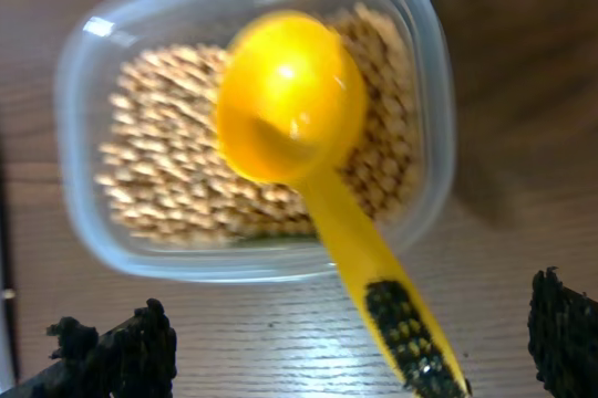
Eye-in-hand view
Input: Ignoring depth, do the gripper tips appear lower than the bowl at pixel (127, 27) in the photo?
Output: yes
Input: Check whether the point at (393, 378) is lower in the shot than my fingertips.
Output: yes
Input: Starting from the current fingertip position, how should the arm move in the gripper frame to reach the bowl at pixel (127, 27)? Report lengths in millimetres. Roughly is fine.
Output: left: 90 millimeters, up: 74 millimeters, forward: 96 millimeters
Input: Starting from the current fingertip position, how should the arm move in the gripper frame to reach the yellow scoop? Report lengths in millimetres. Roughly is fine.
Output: left: 20 millimeters, up: 45 millimeters, forward: 88 millimeters
